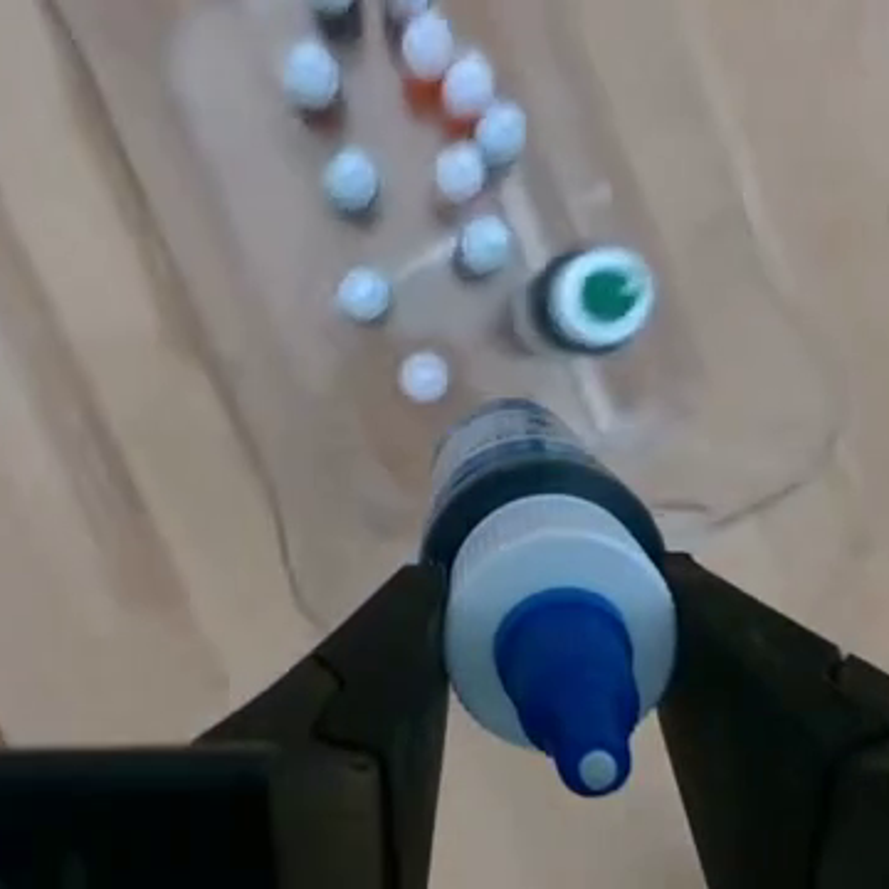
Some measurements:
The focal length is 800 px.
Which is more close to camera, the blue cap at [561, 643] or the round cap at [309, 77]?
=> That's the blue cap.
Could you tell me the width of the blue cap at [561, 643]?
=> That'd be about 0.5 in.
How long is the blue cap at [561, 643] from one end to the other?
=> Probably 0.9 in.
